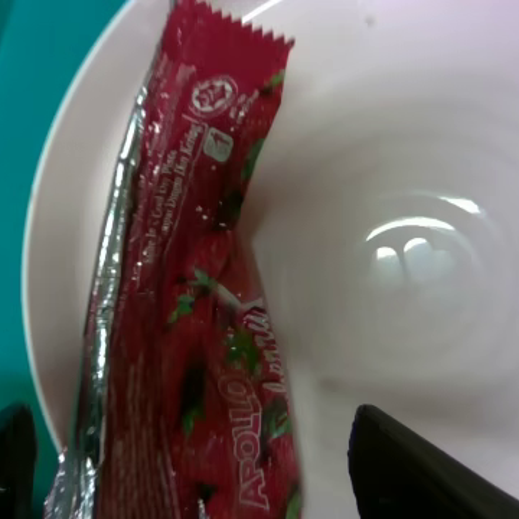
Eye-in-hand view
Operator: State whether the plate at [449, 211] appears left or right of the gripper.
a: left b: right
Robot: b
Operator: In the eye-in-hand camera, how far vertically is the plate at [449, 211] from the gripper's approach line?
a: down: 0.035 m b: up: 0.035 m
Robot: b
